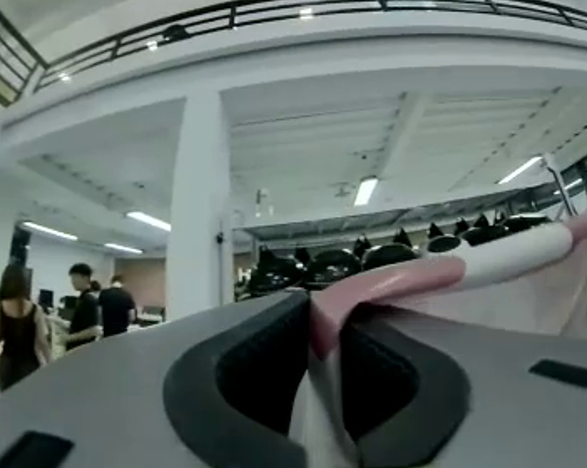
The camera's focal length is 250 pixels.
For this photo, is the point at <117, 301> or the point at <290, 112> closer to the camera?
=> the point at <290, 112>
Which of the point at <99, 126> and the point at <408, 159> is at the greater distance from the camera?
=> the point at <408, 159>
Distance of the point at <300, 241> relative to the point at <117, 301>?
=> 8.7 ft
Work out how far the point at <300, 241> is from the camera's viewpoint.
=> 6.1 ft
